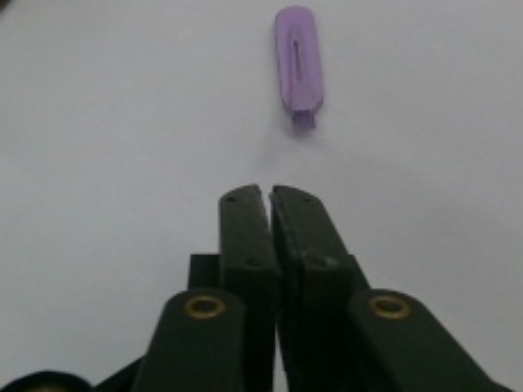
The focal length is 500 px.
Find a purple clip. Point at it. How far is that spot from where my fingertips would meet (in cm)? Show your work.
Where the fingertips would meet: at (265, 230), depth ≈ 11.2 cm
Purple clip: at (297, 37), depth ≈ 18.2 cm
Ahead = object depth − fingertip depth = 18.2 − 11.2 = 7.0 cm
Right of the fingertips ≈ 1.7 cm
Down from the fingertips ≈ -6.6 cm
Distance = √(ahead² + right² + down²) = √(7.0² + 1.7² + (-6.6)²) = 9.8 cm
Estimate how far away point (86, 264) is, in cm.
17.0
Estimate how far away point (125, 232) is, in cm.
17.2
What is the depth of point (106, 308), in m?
0.164
